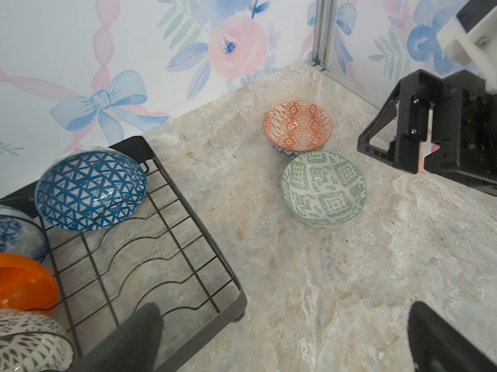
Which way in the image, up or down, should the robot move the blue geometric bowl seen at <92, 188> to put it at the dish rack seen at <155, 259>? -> down
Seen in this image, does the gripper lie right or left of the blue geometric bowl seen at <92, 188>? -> right
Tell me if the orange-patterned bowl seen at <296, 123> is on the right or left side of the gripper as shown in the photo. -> right
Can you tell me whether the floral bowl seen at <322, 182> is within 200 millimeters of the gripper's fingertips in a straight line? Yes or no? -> no
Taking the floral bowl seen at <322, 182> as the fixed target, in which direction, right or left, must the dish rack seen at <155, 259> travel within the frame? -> right
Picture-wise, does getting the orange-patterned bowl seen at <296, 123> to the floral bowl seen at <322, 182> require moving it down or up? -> down
